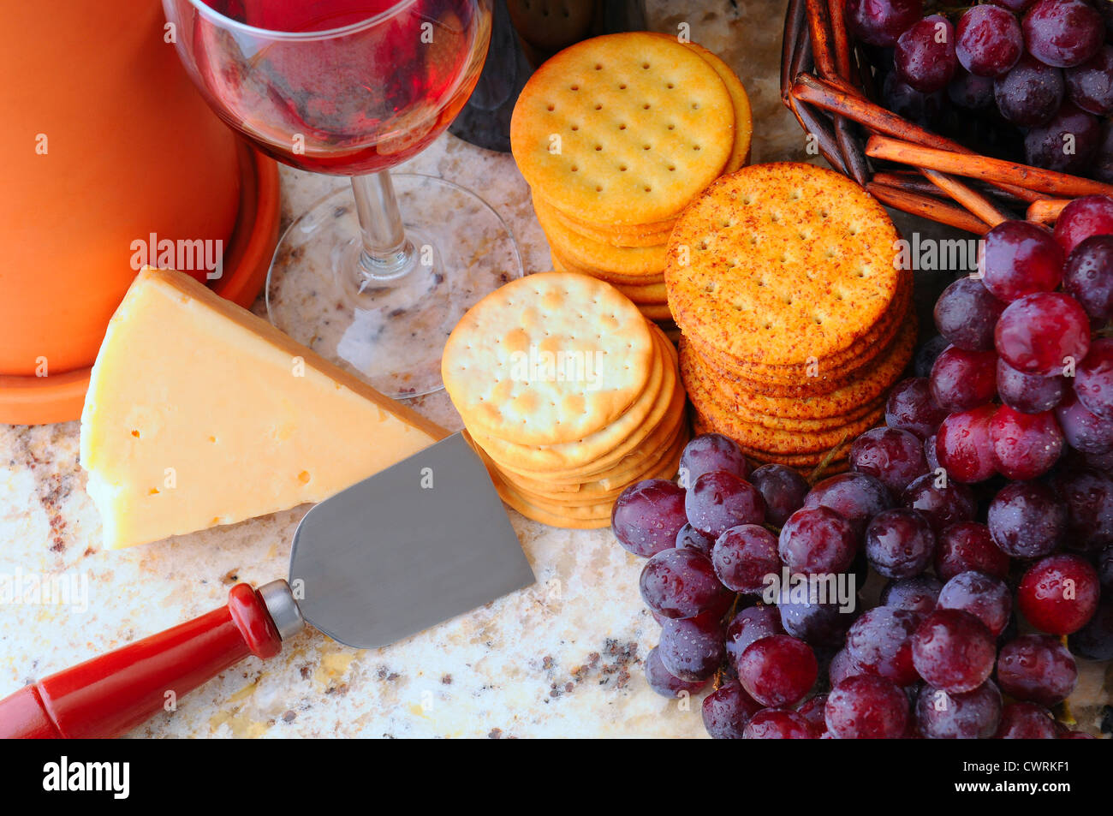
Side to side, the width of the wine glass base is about 78 millimetres.
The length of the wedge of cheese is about 99 millimetres.
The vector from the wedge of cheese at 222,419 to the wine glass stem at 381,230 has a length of 78 millimetres.
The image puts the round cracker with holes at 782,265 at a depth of 452 millimetres.
